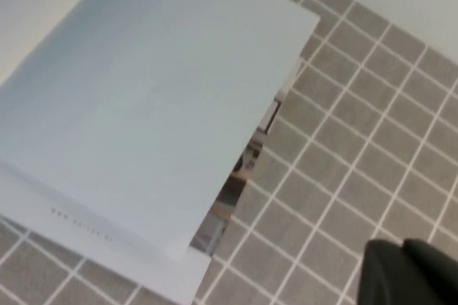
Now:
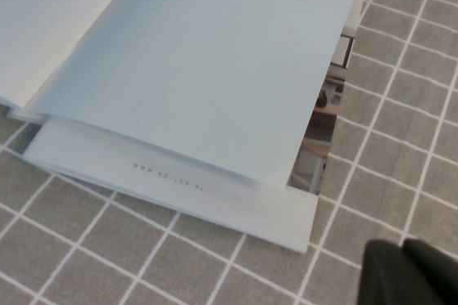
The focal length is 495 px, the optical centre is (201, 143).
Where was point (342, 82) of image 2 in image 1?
[260, 148]
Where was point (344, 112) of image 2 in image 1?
[254, 177]
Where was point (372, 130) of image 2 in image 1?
[273, 198]
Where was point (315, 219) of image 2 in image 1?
[203, 278]
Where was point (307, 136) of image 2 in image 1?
[216, 200]
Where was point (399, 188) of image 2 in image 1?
[281, 257]
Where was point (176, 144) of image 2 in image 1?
[94, 198]
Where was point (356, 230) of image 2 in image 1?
[236, 291]
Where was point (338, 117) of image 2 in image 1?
[248, 181]
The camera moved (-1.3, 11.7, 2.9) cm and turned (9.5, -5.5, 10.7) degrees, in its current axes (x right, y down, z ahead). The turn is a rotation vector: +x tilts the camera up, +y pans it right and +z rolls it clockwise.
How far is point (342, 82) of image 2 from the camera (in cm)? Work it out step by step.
In image 1: (260, 148)
Lens distortion: small
Corrected for the turn = (260, 148) rotated by (-9.5, 5.5, -10.7) degrees = (318, 215)
Disparity in y = 215 - 82 = 133 px
Pixels from centre = 215 - 143 = 72 px
Depth = (focal length × move down - pixels from centre × move ahead) / disparity = (495 × 11.7 - 72 × 2.9) / 133 = (5791.5 - 208.8) / 133 = 5582.7 / 133 = 42.0 cm
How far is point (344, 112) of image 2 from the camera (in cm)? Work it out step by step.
In image 1: (254, 177)
Lens distortion: small
Corrected for the turn = (254, 177) rotated by (-9.5, 5.5, -10.7) degrees = (318, 246)
Disparity in y = 246 - 112 = 134 px
Pixels from centre = 246 - 143 = 103 px
Depth = (focal length × move down - pixels from centre × move ahead) / disparity = (495 × 11.7 - 103 × 2.9) / 134 = (5791.5 - 298.7) / 134 = 5492.8 / 134 = 41.0 cm
